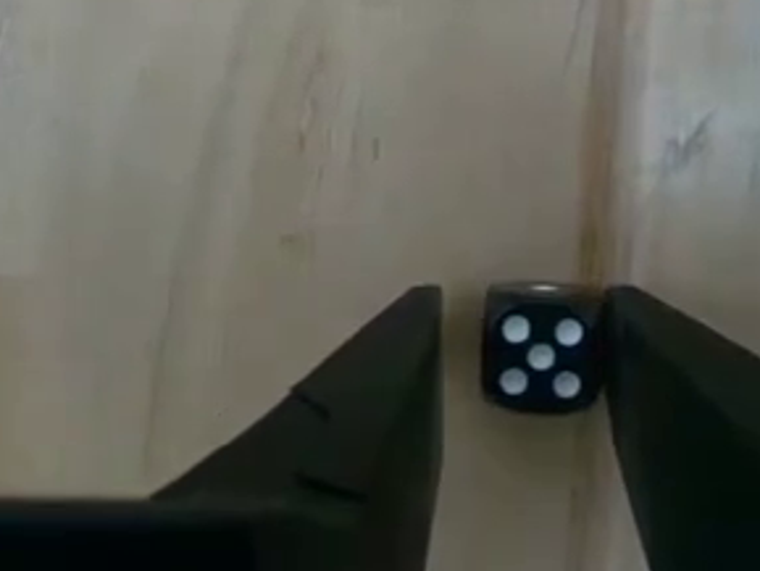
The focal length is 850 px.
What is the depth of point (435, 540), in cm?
11.1
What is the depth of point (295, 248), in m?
0.112
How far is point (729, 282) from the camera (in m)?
0.107
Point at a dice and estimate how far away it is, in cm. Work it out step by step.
Position in the image: (540, 343)
Opposite edges: (543, 282), (543, 411)
Size in the image = 411 - 282 = 129 px
True size ≈ 1.6 cm
Depth = focal length * true size / size in the image = 850 * 1.6 / 129 = 10.5 cm
